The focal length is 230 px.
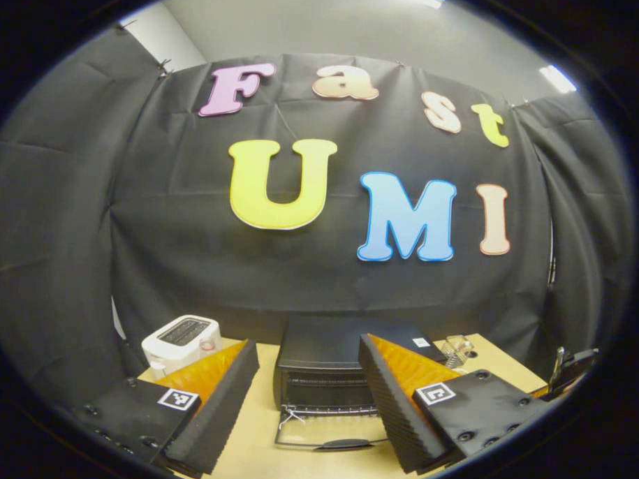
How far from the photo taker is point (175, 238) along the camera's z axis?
64.8cm

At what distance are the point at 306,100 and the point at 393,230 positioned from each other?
62.8 centimetres

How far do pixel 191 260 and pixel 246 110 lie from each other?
0.672 meters

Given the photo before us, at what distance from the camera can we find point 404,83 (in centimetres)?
68.1

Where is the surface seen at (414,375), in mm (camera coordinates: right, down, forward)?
(51, 78, 87)

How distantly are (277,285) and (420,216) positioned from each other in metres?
0.532

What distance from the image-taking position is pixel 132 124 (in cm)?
57.7

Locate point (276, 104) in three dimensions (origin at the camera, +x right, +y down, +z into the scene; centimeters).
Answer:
(-15.3, -59.0, 69.9)

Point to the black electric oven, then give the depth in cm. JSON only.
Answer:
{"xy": [335, 348], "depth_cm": 40.9}

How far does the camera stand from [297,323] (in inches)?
20.64

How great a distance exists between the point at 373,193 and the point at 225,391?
69.5 cm

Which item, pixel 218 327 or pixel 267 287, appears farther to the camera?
pixel 267 287

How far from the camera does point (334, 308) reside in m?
0.697

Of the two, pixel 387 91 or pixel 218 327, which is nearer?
pixel 218 327

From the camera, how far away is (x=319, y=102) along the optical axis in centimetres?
69.7

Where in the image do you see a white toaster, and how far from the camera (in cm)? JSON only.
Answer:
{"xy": [180, 341], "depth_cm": 40.6}

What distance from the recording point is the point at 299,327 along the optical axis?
505 mm

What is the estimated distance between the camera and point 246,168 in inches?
26.59
